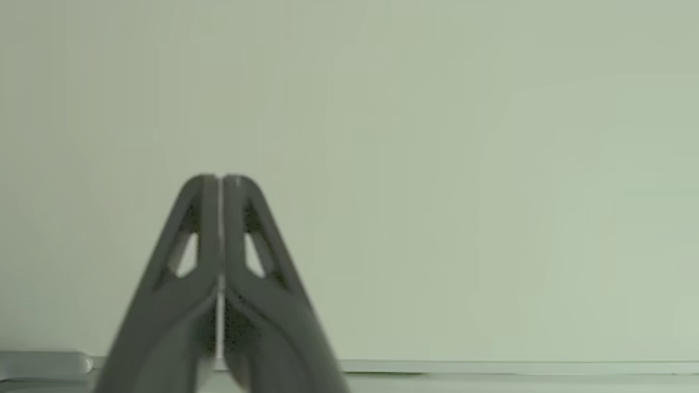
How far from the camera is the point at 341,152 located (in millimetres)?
708

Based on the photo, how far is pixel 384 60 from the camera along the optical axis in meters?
0.645

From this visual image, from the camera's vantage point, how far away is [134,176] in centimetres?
70.3

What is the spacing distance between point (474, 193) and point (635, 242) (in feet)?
0.649

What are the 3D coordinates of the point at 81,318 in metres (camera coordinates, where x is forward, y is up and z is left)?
(0.828, -0.170, 0.364)

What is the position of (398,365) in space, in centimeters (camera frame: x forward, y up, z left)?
(92.2, -23.0, -6.6)

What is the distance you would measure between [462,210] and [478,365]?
26.8 centimetres

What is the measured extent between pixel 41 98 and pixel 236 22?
9.13 inches

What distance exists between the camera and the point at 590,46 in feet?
2.124

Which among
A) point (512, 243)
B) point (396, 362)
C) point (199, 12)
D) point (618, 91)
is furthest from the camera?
point (396, 362)

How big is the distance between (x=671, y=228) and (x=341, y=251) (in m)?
0.360

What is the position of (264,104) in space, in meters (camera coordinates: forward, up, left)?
(0.665, 0.099, 0.087)

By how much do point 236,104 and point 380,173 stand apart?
7.08 inches

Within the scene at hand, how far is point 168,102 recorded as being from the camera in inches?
25.63

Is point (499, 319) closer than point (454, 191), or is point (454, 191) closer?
point (454, 191)

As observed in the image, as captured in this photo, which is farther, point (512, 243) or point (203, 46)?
point (512, 243)

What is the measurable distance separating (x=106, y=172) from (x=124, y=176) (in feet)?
0.072

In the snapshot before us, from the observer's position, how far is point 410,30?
24.72 inches

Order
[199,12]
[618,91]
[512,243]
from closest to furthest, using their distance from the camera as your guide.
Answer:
[199,12] < [618,91] < [512,243]

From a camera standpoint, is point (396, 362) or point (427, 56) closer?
point (427, 56)

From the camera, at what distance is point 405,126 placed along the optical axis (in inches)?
27.28

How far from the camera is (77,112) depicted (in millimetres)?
645

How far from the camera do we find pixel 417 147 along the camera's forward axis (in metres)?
0.709
